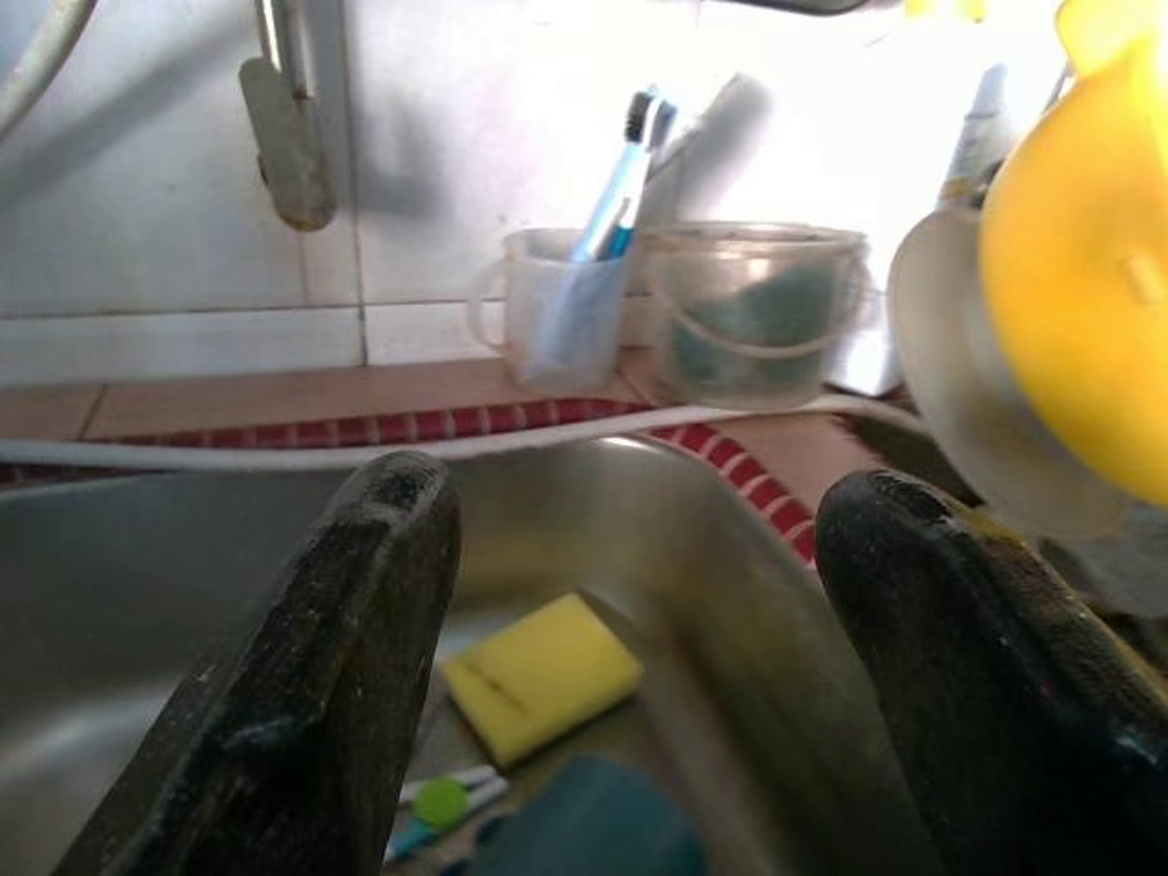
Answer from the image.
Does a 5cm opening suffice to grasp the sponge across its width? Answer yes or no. No.
